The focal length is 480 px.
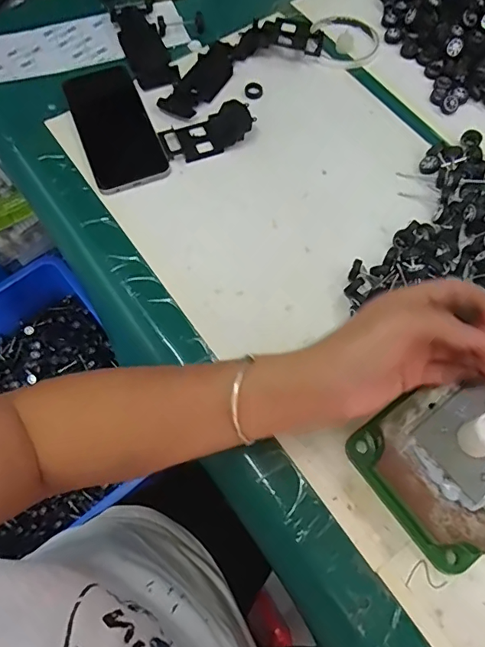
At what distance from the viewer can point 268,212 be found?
18.36 inches

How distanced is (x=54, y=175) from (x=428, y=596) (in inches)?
19.30

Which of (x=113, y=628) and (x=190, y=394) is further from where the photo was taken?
(x=190, y=394)

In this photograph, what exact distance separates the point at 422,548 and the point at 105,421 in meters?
0.24

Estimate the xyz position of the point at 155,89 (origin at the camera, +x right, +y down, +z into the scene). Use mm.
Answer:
(-96, -260, 527)

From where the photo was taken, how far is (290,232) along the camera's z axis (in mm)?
459

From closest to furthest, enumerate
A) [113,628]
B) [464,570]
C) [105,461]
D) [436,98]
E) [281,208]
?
[113,628]
[105,461]
[464,570]
[281,208]
[436,98]

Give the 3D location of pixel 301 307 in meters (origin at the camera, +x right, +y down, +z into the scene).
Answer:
(0.052, -0.015, 0.424)

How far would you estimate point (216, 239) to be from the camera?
454 millimetres

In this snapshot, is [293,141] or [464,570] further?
[293,141]

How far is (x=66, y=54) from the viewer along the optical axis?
555 mm

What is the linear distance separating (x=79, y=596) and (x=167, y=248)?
0.29m

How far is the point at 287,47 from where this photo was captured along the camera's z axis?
1.783 ft

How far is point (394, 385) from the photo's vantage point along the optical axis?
32.7 centimetres

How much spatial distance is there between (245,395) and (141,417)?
0.224 ft

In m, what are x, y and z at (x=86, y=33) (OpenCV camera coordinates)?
(-0.185, -0.344, 0.565)

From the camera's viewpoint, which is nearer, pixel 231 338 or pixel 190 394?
pixel 190 394

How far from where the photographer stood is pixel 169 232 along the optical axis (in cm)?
45.2

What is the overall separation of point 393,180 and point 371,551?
34.3 cm

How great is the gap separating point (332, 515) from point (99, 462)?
0.17 metres

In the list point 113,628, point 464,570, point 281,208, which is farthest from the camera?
point 281,208

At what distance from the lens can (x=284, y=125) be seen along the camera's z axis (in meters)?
0.51

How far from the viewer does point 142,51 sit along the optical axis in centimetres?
54.8
